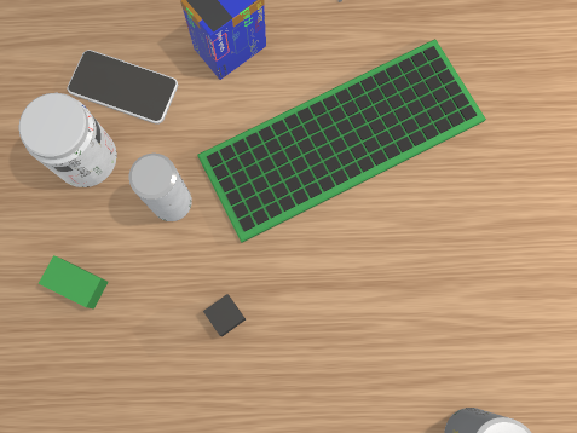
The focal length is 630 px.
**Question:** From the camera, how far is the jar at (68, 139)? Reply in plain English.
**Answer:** Maybe 27.5 inches.

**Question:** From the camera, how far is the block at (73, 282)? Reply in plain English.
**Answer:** Maybe 30.2 inches.

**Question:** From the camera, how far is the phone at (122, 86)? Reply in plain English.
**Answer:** Maybe 33.3 inches.

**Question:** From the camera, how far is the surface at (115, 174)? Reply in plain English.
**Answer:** Maybe 32.7 inches.

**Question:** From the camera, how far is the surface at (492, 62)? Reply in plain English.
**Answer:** Maybe 34.2 inches.

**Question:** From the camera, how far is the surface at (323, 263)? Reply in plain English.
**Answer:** Maybe 31.9 inches.

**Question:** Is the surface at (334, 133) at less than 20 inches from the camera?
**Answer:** nope

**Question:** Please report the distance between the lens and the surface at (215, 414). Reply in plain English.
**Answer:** The surface at (215, 414) sits about 30.4 inches away.

